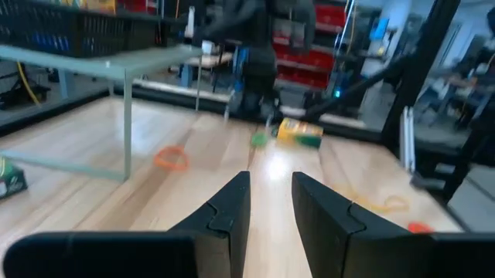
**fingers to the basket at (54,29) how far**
309 millimeters, roughly.

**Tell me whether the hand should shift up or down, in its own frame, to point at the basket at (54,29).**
Go up.

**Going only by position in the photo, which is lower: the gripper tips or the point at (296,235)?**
In the photo, the point at (296,235) appears lower than the gripper tips.

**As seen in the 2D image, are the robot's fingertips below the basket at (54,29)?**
Yes.

